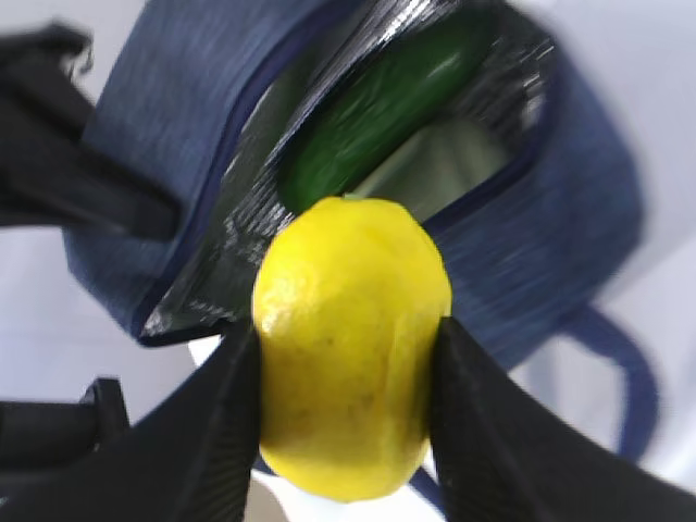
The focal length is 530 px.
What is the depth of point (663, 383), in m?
0.234
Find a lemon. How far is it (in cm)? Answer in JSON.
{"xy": [353, 293], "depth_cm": 10.8}
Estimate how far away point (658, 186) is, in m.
0.256
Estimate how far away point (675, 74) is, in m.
0.262
